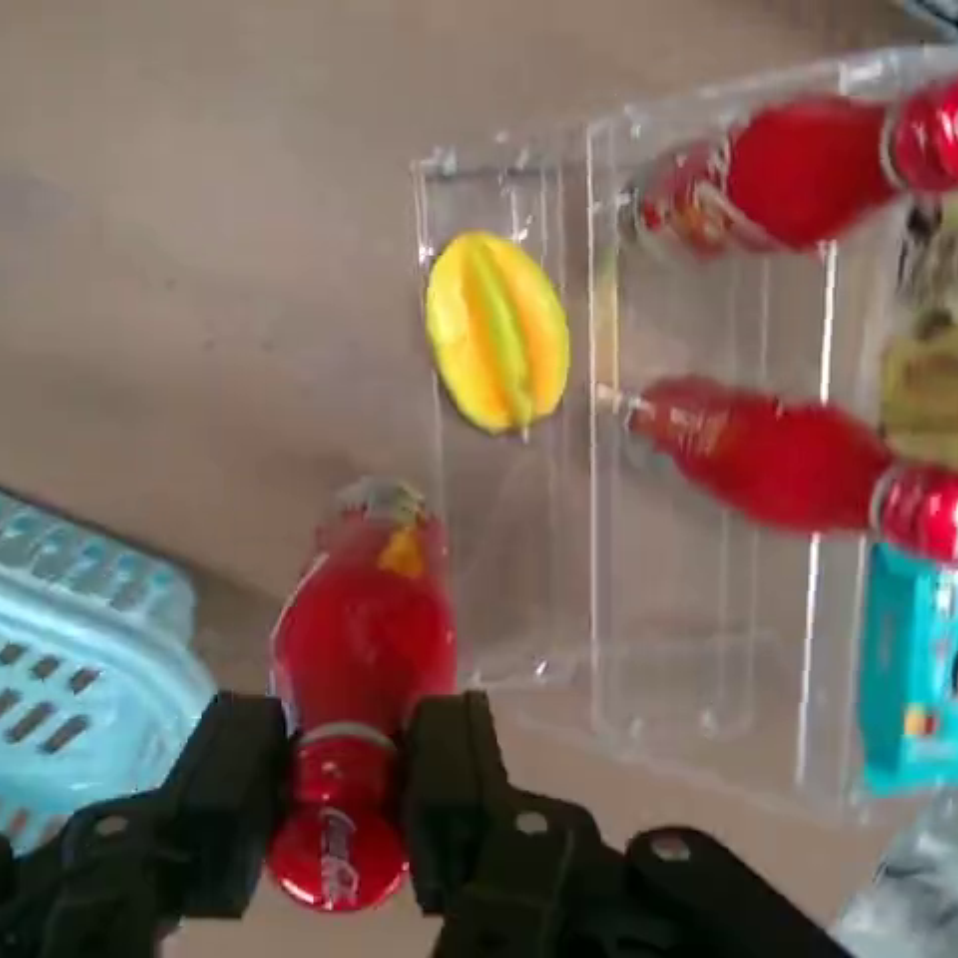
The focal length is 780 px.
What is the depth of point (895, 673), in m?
0.316
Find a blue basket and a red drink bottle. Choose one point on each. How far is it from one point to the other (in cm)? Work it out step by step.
Blue basket: pixel (70, 697), depth ~ 46.7 cm
Red drink bottle: pixel (817, 160), depth ~ 23.2 cm
Offset across the image ~ 39.7 cm
Depth offset = 46.7 - 23.2 = 23.5 cm
Straight-line distance = sqrt(offset across the image**2 + depth offset**2) = sqrt(39.7**2 + 23.5**2) = 46.1 cm
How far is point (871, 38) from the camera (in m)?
0.436
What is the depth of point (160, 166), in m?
0.412
